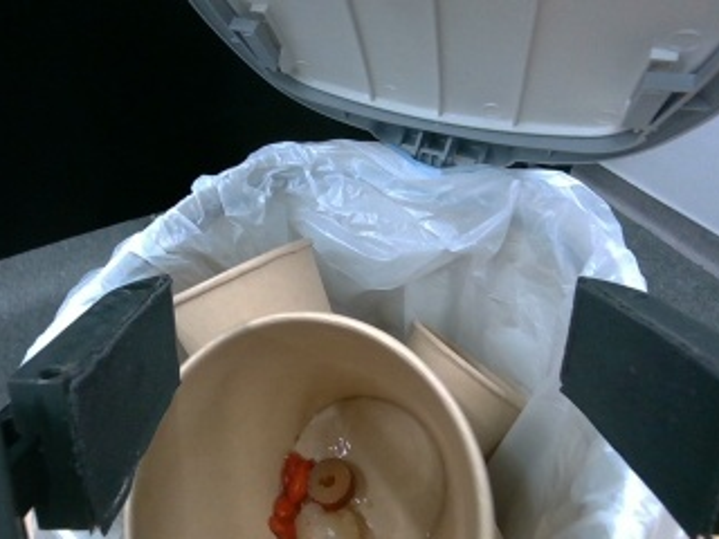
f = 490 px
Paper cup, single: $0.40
Looking at this photo, what's the depth of the spot at pixel (499, 117) in inches? Leave out the unit.

8.3

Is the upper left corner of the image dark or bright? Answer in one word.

Dark

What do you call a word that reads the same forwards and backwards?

A palindrome

distance the thin plastic bag located at (392, 225) and the spot at pixel (383, 77)
(in inches) Leave out the unit.

2.6

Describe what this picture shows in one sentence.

An open bin lined with a translucent white plastic bag holds several tan paper cups, the nearest with some food bits at the bottom, between two dark gripper fingers.

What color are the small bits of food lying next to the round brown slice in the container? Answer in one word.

Red

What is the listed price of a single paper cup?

$0.40

